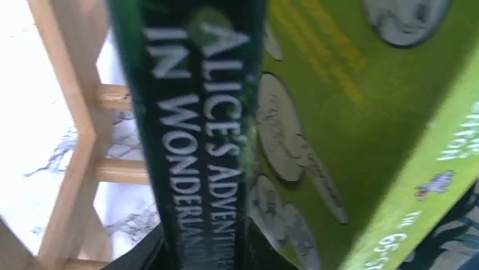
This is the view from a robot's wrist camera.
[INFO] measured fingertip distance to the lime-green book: 3.9 inches
